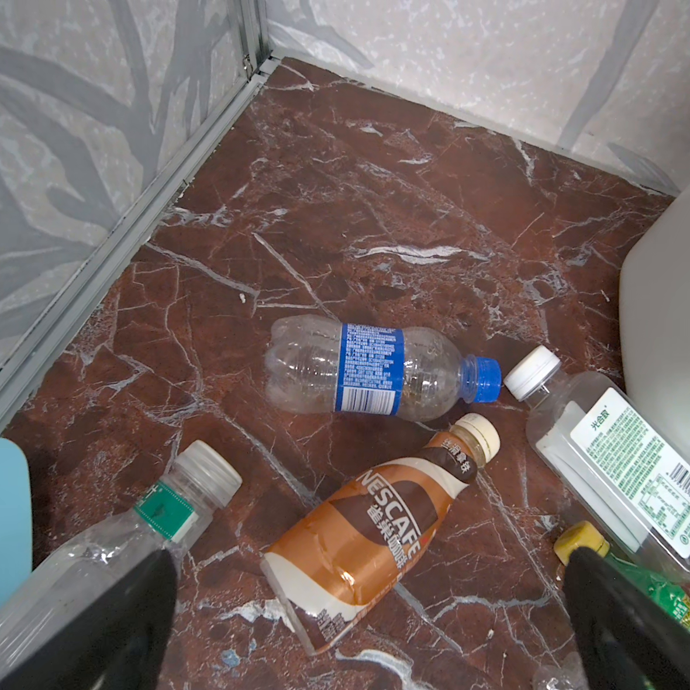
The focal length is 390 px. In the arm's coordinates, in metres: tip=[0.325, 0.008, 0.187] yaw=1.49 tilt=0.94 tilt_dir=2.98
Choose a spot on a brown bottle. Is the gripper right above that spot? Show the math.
Brown bottle: at (344, 556)
Spot straight below the gripper: (339, 571)
Gap right in the picture ≈ 0.003 m
Gap up in the picture ≈ 0.006 m
Picture right, in the arm's axes = (cos(yaw), sin(yaw)) = (cos(1.49), sin(1.49)) = (0.081, 0.997)
Picture up, in the arm's axes = (-sin(yaw), cos(yaw)) = (-0.997, 0.081)
Move = gap right × picture right + gap up × picture up = 0.003 × (0.081, 0.997) + 0.006 × (-0.997, 0.081) = (-0.006, 0.003) m
Goal = tip + move = (0.325, 0.008) + (-0.006, 0.003) = (0.319, 0.011) m
Length of the move = √((-0.006)² + 0.003²) = 0.007 m
Lined up (within 0.02 m)? 0.007 < 0.02, so yes
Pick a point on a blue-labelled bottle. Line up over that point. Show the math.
Blue-labelled bottle: at (335, 366)
Spot straight below the gripper: (339, 571)
Gap right in the picture ≈ -0.006 m
Gap up in the picture ≈ 0.106 m
Picture right, in the arm's axes = (cos(yaw), sin(yaw)) = (cos(1.49), sin(1.49)) = (0.081, 0.997)
Picture up, in the arm's axes = (-sin(yaw), cos(yaw)) = (-0.997, 0.081)
Move = gap right × picture right + gap up × picture up = -0.006 × (0.081, 0.997) + 0.106 × (-0.997, 0.081) = (-0.106, 0.003) m
Goal = tip + move = (0.325, 0.008) + (-0.106, 0.003) = (0.219, 0.011) m
Length of the move = √((-0.106)² + 0.003²) = 0.106 m
Lined up before the move (within 0.02 m)? 0.106 ≥ 0.02, so no
